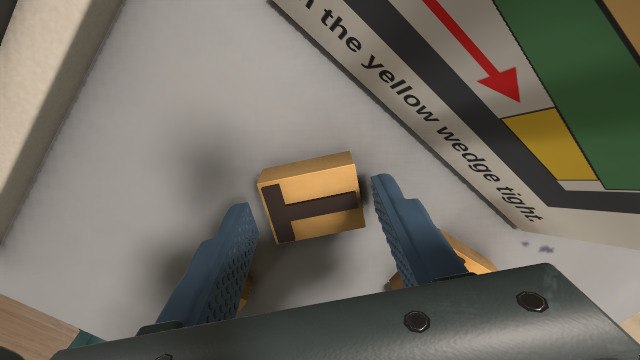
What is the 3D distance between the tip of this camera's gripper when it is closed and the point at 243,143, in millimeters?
51

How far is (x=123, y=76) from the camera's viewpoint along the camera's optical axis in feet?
0.478

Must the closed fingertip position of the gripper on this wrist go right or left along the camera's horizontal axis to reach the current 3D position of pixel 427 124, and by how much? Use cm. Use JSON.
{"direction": "right", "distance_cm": 5.6}

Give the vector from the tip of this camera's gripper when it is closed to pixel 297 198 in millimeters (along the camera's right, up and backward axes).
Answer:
(-8, 4, 0)

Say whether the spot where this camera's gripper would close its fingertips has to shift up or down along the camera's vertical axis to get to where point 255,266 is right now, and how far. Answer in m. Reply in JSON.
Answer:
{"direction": "down", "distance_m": 0.044}

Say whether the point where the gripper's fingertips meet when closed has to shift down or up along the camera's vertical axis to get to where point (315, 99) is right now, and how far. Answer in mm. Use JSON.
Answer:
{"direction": "up", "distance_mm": 55}

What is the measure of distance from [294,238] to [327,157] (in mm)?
47

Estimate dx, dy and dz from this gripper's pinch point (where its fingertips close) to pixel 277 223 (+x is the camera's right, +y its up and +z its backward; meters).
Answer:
(-0.018, -0.010, -0.003)

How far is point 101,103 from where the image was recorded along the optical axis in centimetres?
15.1

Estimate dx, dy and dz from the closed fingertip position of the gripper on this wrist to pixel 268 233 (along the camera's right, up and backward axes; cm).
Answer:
(-2.8, -2.0, -3.3)

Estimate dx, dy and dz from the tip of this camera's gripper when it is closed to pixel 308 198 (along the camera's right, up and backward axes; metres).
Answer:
(-0.002, 0.004, 0.000)

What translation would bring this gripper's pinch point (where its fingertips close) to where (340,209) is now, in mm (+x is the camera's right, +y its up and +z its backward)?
(14, -2, 0)

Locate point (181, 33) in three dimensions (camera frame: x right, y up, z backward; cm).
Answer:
(-6.5, 6.9, -13.9)

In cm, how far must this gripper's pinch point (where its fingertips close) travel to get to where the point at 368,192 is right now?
4.0

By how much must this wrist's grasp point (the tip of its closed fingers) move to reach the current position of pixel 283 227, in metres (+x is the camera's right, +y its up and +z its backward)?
(-0.015, -0.012, -0.004)

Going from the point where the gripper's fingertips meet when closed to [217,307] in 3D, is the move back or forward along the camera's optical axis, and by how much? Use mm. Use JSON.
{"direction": "back", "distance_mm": 55}

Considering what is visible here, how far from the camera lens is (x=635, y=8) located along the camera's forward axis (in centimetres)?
6.3

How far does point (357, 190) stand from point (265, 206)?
48 millimetres

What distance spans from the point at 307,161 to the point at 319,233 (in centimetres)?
4.0

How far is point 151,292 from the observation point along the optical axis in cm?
20.2
